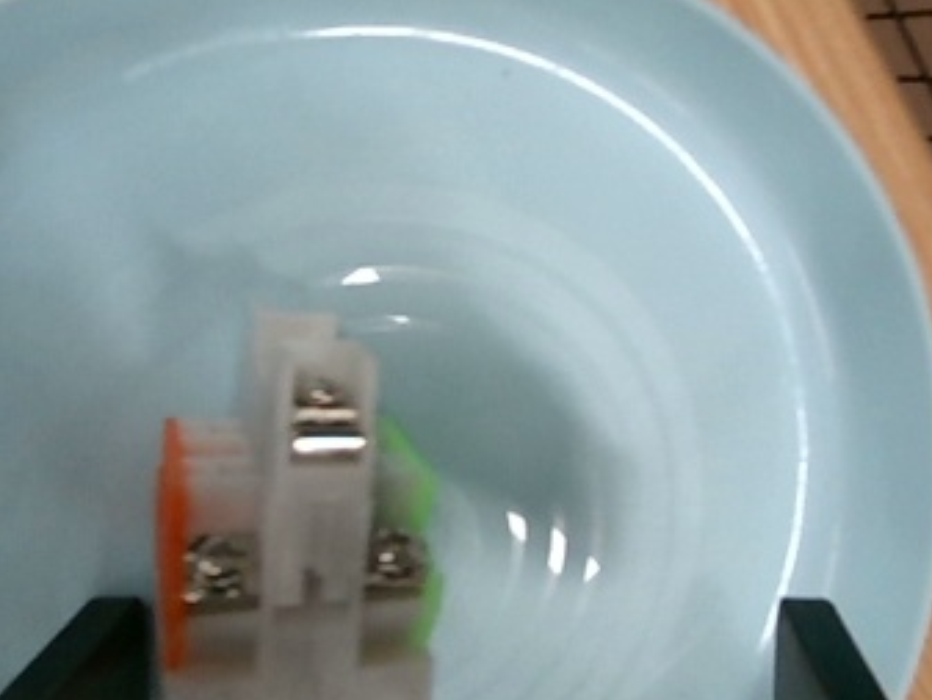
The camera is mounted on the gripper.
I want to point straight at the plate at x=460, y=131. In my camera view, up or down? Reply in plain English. Needs to go up.
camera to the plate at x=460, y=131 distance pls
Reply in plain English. Somewhere near 5.8 in.
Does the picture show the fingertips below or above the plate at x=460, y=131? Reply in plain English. The fingertips appear below the plate at x=460, y=131 in the picture.
